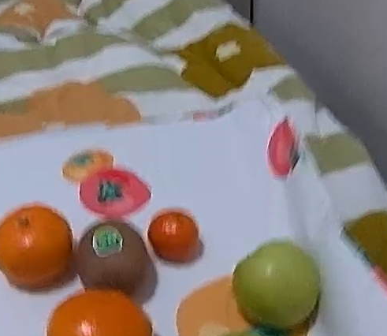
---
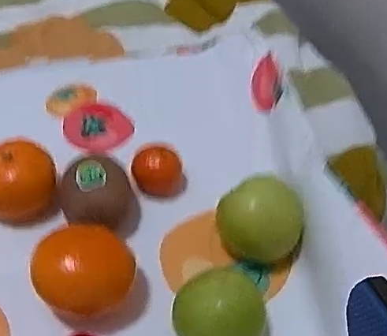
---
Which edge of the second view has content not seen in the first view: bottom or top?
bottom
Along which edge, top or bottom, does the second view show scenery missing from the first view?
bottom
